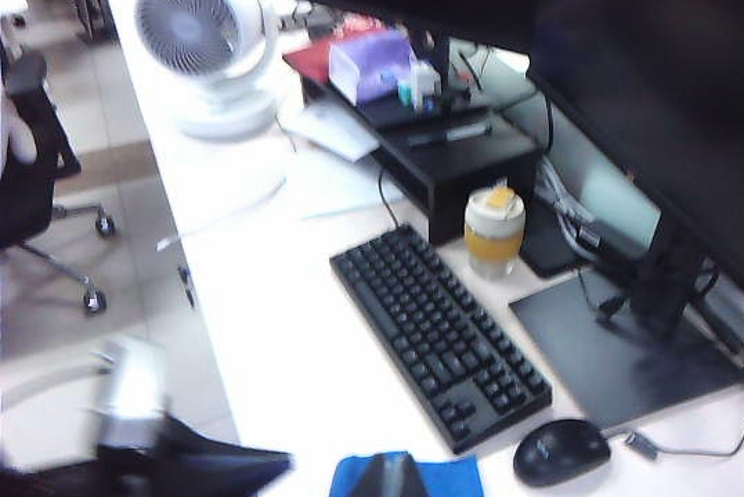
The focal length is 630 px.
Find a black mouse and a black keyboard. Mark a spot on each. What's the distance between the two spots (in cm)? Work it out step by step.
Black mouse: pixel (563, 447), depth ≈ 67.5 cm
Black keyboard: pixel (472, 378), depth ≈ 74.7 cm
Gap across the image ≈ 11.0 cm
Depth gap = 74.7 - 67.5 = 7.2 cm
Distance = √(gap across the image² + depth gap²) = √(11.0² + 7.2²) = 13.1 cm
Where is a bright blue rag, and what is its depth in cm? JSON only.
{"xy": [452, 485], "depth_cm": 66.4}
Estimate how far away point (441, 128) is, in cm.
103.0
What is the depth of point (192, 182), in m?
1.109
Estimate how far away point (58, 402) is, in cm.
165.8
